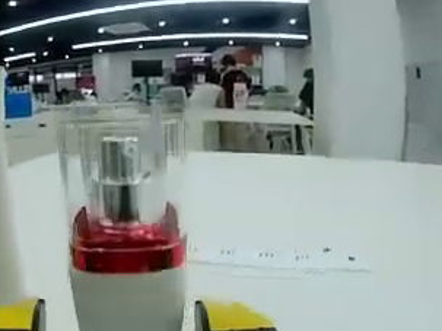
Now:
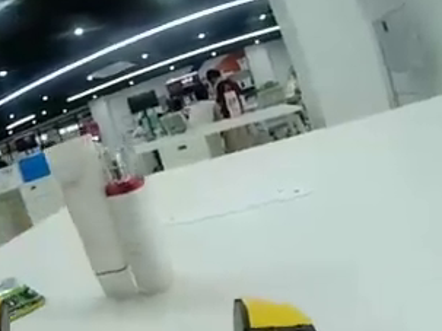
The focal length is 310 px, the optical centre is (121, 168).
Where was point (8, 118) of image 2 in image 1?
[7, 50]
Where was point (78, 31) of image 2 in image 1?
out of view
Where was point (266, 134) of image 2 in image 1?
[263, 136]
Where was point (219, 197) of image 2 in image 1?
[227, 226]
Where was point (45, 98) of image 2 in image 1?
[50, 39]
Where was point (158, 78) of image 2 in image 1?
[169, 49]
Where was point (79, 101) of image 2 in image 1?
[83, 51]
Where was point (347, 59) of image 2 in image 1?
[374, 91]
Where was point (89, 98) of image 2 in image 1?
[94, 50]
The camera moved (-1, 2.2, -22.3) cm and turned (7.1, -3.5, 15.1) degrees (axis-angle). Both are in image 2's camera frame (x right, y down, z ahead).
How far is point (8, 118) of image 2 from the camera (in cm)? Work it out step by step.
In image 1: (7, 50)
Lens distortion: too large to triangulate
Estimated depth ~ 543.7 cm
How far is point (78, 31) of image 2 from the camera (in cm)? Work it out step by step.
In image 1: out of view, so can't triangulate
Estimated depth ~ 425.9 cm
